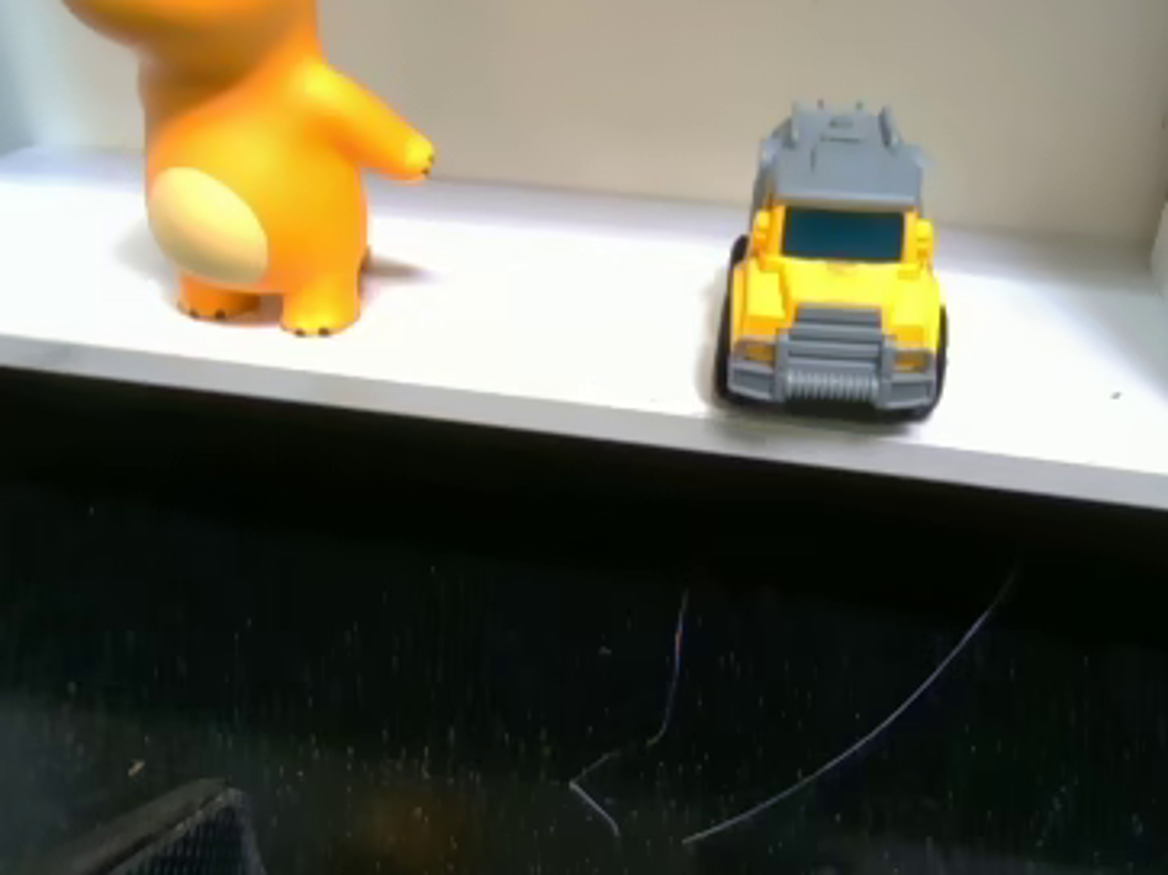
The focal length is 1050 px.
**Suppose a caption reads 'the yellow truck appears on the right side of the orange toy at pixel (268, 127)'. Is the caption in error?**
no

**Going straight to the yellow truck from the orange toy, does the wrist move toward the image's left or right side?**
right

